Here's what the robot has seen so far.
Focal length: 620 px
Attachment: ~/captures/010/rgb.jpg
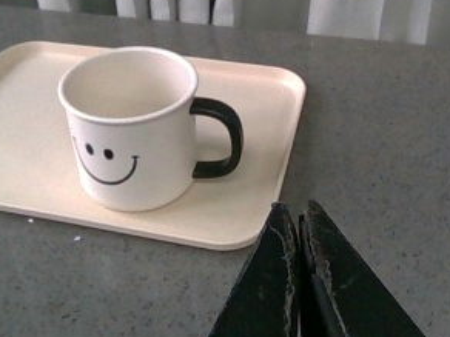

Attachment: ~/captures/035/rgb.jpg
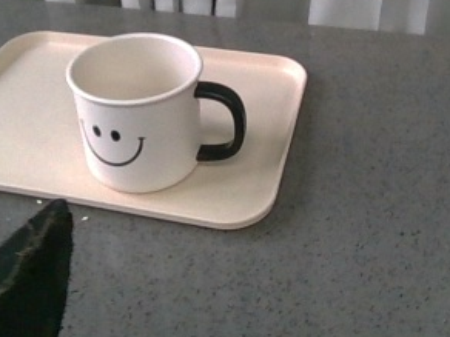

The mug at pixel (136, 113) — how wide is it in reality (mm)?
That'd be about 105 mm.

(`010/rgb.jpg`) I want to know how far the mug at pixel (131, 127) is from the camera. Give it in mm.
The mug at pixel (131, 127) sits about 378 mm away.

